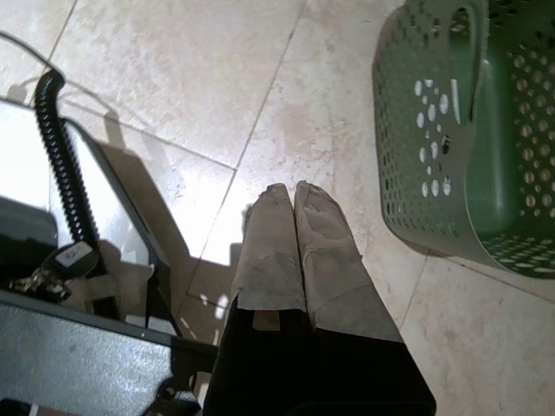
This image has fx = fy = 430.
> For this image, determine the depth of the laundry basket near <526, 140>. (in cm)
Around 66.6 centimeters.
> For this image, determine the depth of the point at <356, 127>. (in cm)
Around 68.7 centimeters.
> For this image, determine the depth of the point at <409, 306>. (in cm)
Around 68.2 centimeters.
> For this image, determine the depth of the point at <303, 143>. (in cm)
Around 67.7 centimeters.
> For this image, determine the depth of the point at <382, 245>. (in cm)
Around 68.3 centimeters.
